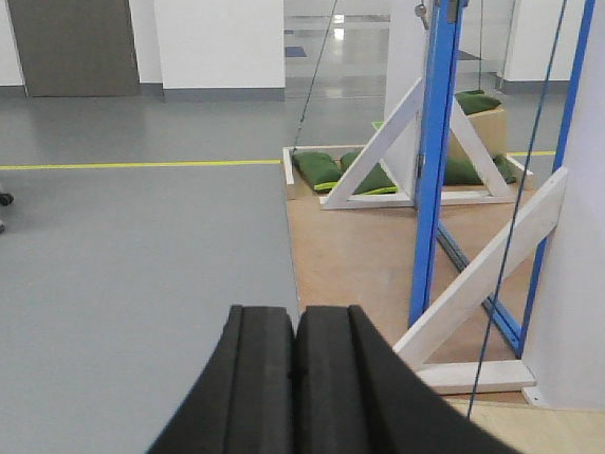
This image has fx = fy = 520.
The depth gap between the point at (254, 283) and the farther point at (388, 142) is 0.37 m.
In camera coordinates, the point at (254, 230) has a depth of 2.21 m.
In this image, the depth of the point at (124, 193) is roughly 2.57 m.
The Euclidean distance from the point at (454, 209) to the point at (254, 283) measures 1.02 m.
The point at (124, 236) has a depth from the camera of 2.17 m.
